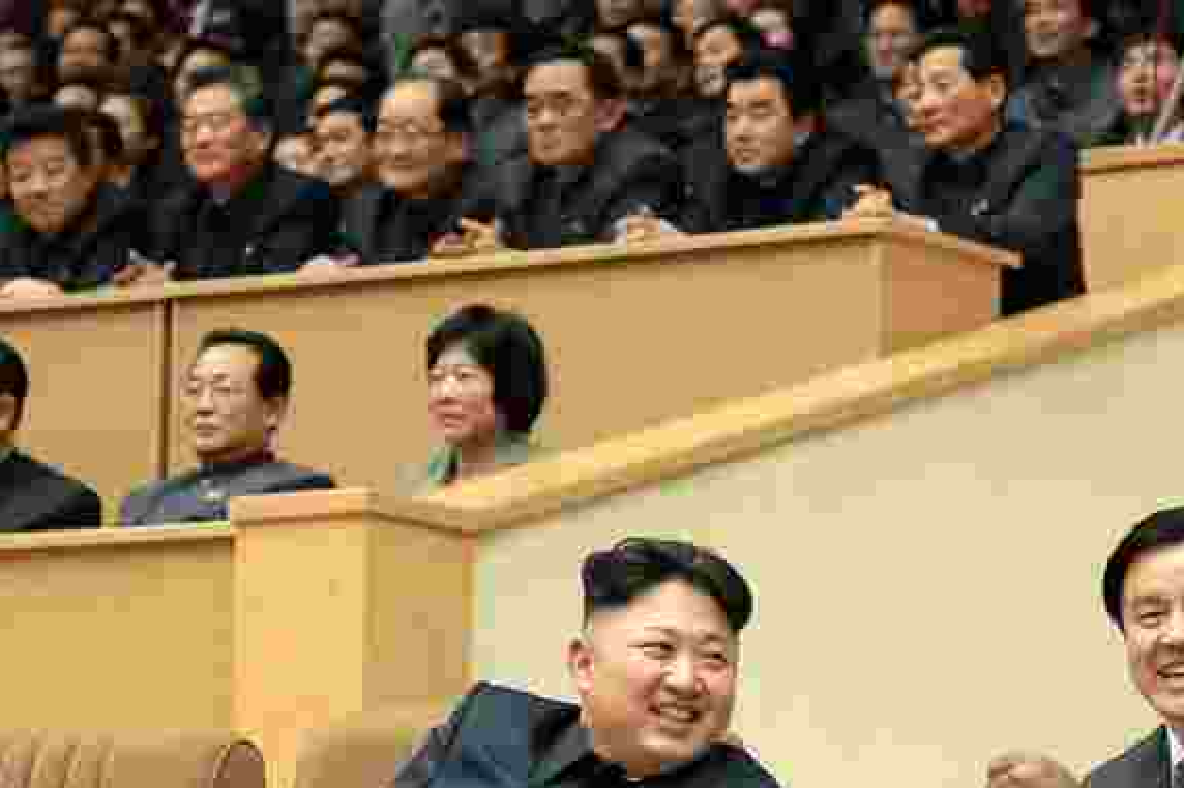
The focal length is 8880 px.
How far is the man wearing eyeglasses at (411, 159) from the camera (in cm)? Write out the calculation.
Edges: (435, 77), (379, 265)
Actual size: about 36.3 cm
Size in the image = sqrt((435 - 379)^2 + (265 - 77)^2) = 196 px
Depth = focal length * actual size / size in the image = 8880 * 36.3 / 196 = 1644.6 cm
